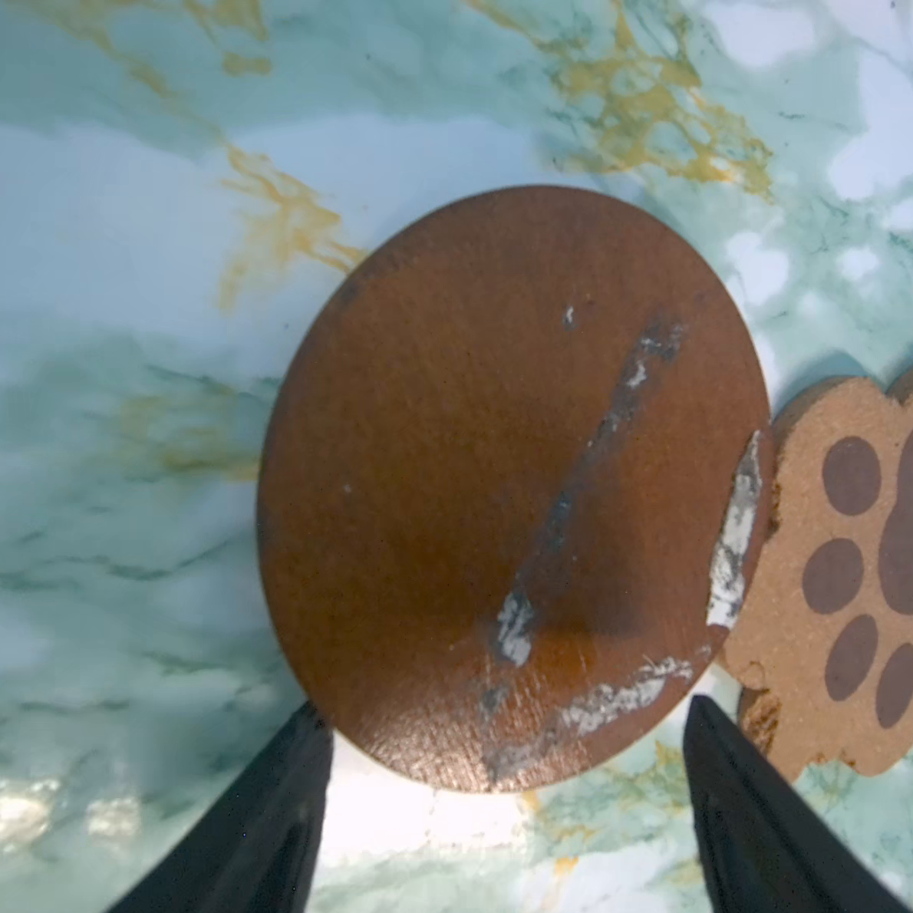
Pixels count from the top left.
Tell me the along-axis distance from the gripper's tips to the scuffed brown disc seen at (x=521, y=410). Moving straight along its axis, the tool tip reaches the level of the scuffed brown disc seen at (x=521, y=410) after 3.0cm.
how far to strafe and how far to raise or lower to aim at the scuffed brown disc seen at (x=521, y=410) In the wrist camera view, aligning the jaws with the scuffed brown disc seen at (x=521, y=410) takes a move of 0.5cm to the right and 4.6cm up.
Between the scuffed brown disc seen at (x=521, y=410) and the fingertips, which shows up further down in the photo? The fingertips are further down in the photo.
